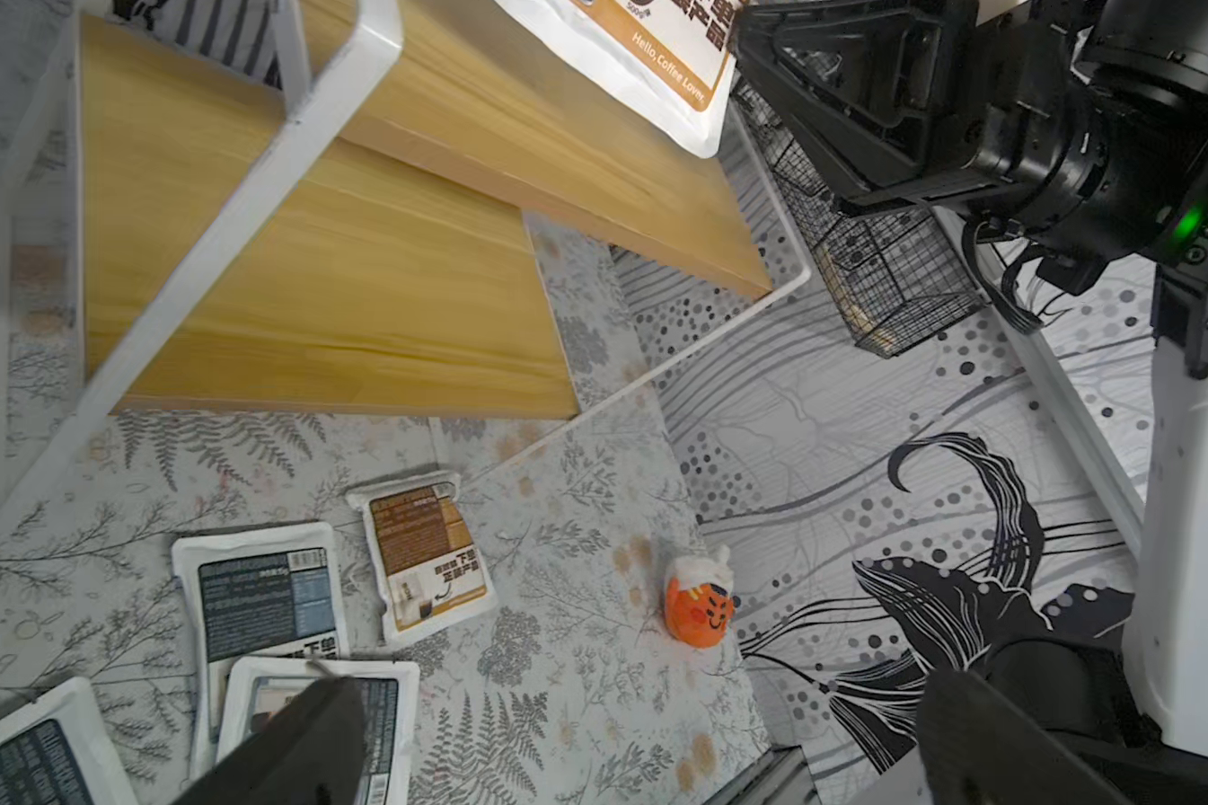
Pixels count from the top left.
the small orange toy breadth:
2.9 in
